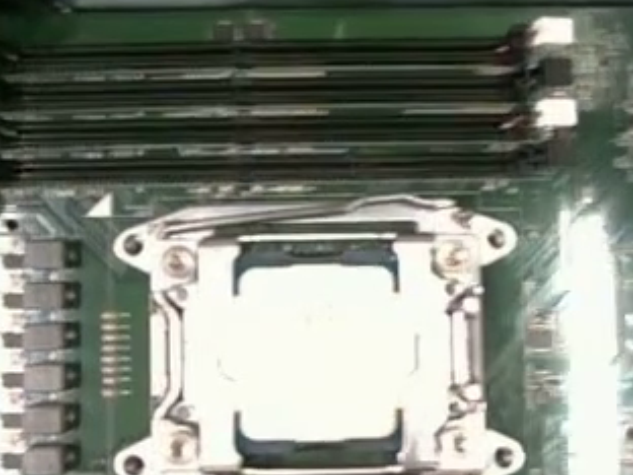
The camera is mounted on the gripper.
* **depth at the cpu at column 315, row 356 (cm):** 19.9
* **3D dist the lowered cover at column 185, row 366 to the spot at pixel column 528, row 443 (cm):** 9.0
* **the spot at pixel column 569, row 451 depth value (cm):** 20.5
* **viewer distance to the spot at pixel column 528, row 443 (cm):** 20.5
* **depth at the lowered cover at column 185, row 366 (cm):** 20.1
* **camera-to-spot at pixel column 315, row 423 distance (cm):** 19.8
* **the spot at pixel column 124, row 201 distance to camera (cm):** 21.1
